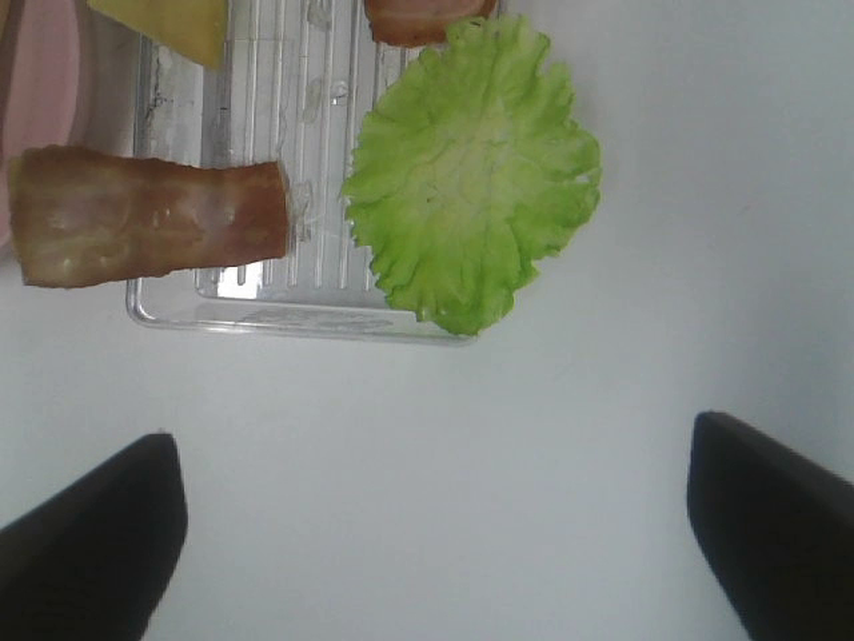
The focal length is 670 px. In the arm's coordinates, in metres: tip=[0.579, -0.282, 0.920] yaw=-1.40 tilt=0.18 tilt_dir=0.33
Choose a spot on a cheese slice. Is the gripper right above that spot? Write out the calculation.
Cheese slice: pixel (191, 27)
Spot straight below the gripper: (428, 310)
Offset right in the picture ~ -0.095 m
Offset up in the picture ~ 0.107 m
Picture right, in the arm's axes = (cos(yaw), sin(yaw)) = (cos(-1.40), sin(-1.40)) = (0.170, -0.985)
Picture up, in the arm's axes = (-sin(yaw), cos(yaw)) = (0.985, 0.170)
Move = offset right * picture right + offset up * picture up = -0.095 * (0.170, -0.985) + 0.107 * (0.985, 0.170) = (0.089, 0.112) m
Goal = tip + move = (0.579, -0.282) + (0.089, 0.112) = (0.668, -0.170) m
Distance to move = sqrt(0.089**2 + 0.112**2) = 0.143 m
Lined up (within 0.02 m)? 0.143 >= 0.02, so no
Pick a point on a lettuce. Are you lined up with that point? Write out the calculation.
Lettuce: pixel (473, 183)
Spot straight below the gripper: (428, 310)
Offset right in the picture ~ 0.016 m
Offset up in the picture ~ 0.048 m
Picture right, in the arm's axes = (cos(yaw), sin(yaw)) = (cos(-1.40), sin(-1.40)) = (0.170, -0.985)
Picture up, in the arm's axes = (-sin(yaw), cos(yaw)) = (0.985, 0.170)
Move = offset right * picture right + offset up * picture up = 0.016 * (0.170, -0.985) + 0.048 * (0.985, 0.170) = (0.050, -0.008) m
Goal = tip + move = (0.579, -0.282) + (0.050, -0.008) = (0.629, -0.290) m
Distance to move = sqrt(0.050**2 + (-0.008)**2) = 0.051 m
Lined up (within 0.02 m)? 0.051 >= 0.02, so no
